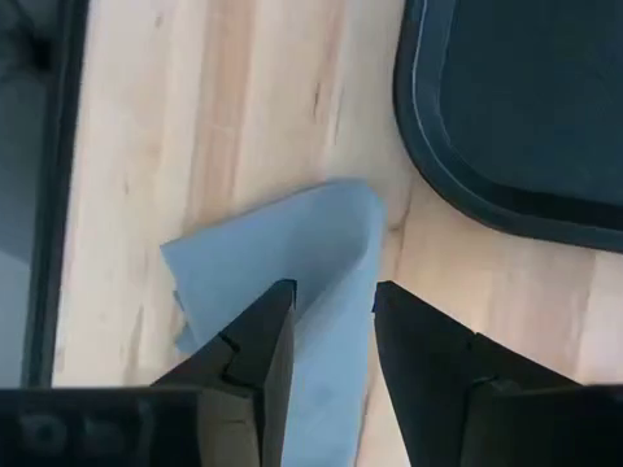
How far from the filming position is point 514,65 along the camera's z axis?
0.201 metres

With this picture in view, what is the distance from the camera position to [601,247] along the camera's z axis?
19.5cm

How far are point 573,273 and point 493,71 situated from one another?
104 mm

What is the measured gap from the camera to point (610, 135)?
0.649ft

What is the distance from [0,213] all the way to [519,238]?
0.532m

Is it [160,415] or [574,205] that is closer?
[160,415]

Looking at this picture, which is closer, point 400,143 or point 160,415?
point 160,415

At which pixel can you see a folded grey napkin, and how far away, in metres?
(278, 247), 0.220 metres

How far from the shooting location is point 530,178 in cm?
20.4

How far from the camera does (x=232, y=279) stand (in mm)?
225

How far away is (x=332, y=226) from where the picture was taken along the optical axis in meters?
0.214

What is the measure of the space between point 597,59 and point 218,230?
20.0 centimetres

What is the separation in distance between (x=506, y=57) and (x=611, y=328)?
5.47 inches

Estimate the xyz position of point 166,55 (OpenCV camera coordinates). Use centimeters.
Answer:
(-7.8, -9.6, 22.3)

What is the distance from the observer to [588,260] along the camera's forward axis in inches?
7.97

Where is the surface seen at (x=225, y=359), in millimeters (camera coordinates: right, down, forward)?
(-13, 20, 65)

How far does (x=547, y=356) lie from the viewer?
8.14 inches
